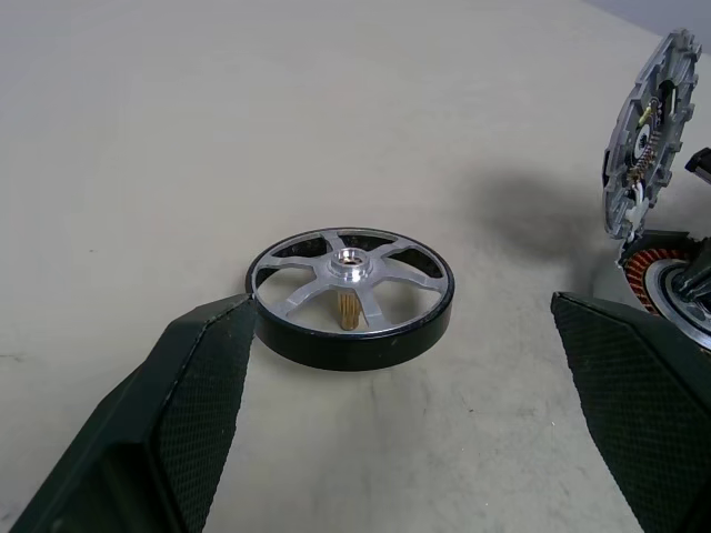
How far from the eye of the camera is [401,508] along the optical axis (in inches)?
5.28

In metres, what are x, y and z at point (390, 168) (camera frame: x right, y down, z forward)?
(0.021, -0.060, 0.263)

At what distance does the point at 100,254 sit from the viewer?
0.189 meters

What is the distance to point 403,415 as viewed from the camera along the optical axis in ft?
0.510

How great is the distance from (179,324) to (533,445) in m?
0.133

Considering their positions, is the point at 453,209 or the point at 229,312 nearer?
the point at 229,312

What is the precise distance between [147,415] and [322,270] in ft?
0.357

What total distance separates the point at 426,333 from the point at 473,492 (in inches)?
2.10

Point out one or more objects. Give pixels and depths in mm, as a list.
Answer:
- spoked rotor (350, 295): 159 mm

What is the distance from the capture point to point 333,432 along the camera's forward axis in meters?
0.147

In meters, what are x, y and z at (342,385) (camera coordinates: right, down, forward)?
(-0.004, 0.042, 0.160)

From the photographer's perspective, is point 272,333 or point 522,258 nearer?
point 272,333

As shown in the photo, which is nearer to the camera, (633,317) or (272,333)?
(633,317)

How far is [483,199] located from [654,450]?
199mm

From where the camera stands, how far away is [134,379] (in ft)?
0.208

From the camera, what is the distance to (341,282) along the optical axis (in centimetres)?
15.8

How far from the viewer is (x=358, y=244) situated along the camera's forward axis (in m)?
0.189

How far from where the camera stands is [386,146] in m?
0.280
